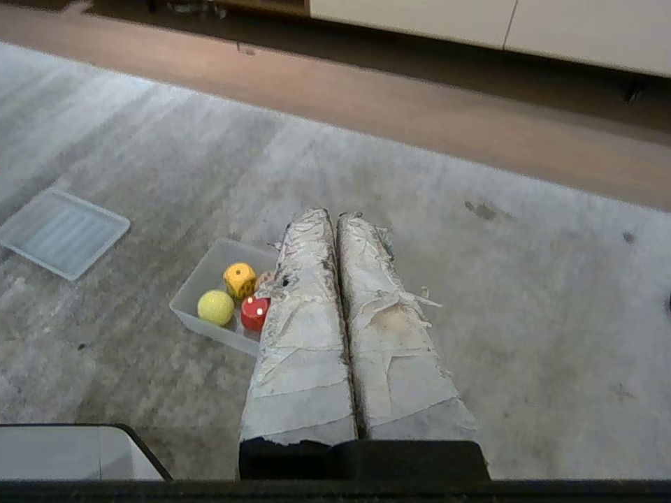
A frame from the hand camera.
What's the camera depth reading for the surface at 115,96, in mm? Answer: It's 1309 mm away.
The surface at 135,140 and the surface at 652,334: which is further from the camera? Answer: It's the surface at 135,140.
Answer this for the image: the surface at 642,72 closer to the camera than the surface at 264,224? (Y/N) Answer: N.
